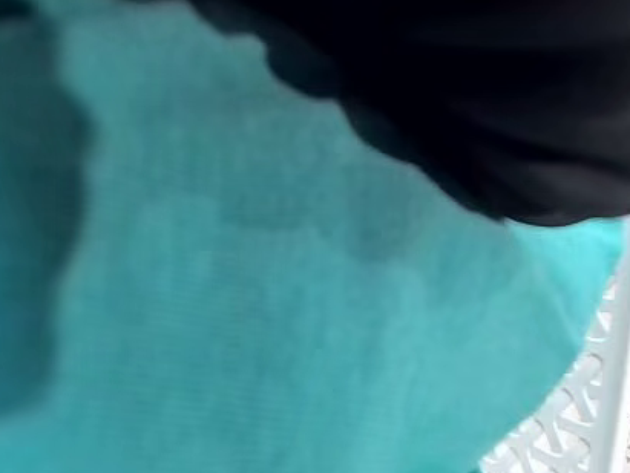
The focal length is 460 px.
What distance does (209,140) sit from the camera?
0.214 ft

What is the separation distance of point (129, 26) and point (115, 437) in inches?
2.10

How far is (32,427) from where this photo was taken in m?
0.058

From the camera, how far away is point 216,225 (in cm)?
6.5

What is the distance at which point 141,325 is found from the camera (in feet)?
0.205

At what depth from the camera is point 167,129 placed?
6.4 centimetres

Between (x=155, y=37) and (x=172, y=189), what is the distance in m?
0.020

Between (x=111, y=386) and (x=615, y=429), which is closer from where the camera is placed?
(x=111, y=386)

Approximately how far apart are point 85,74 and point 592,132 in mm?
66

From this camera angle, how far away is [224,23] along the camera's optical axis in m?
0.067

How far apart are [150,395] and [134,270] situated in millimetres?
17

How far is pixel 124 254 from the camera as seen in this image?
0.062m

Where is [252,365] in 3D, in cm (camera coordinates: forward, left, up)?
(6.6, 0.9, -1.8)

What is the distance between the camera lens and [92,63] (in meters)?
0.061

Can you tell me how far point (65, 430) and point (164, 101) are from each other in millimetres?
44

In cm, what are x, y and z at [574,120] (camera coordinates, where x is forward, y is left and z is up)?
(5.9, -3.4, 1.5)

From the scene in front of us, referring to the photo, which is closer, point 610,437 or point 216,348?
point 216,348

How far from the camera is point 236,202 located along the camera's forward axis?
6.6 centimetres

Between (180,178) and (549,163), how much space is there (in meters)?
0.053

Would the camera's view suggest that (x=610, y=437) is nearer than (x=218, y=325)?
No

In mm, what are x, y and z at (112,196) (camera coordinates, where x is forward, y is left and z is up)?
(62, 26, 5)
